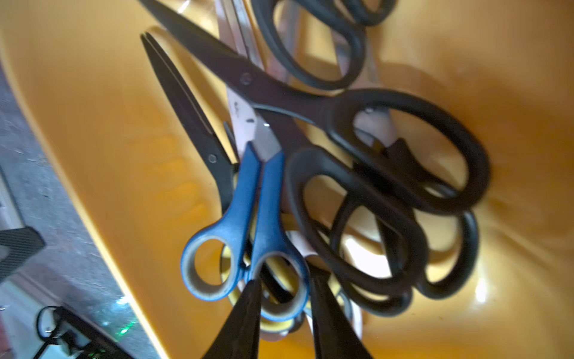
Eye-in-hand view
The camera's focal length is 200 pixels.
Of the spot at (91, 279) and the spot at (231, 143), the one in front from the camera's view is the spot at (231, 143).
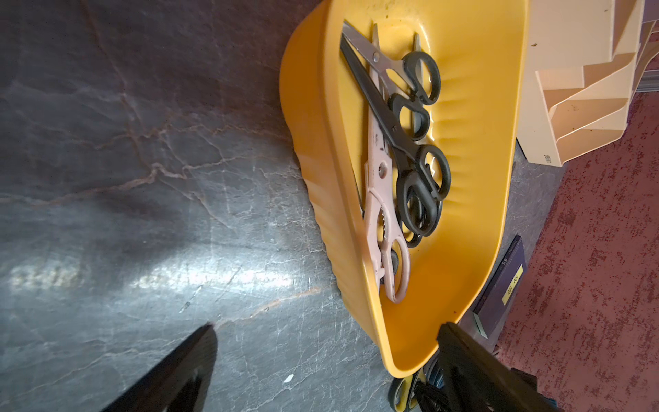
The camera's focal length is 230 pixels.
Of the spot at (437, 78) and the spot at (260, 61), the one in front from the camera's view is the spot at (260, 61).
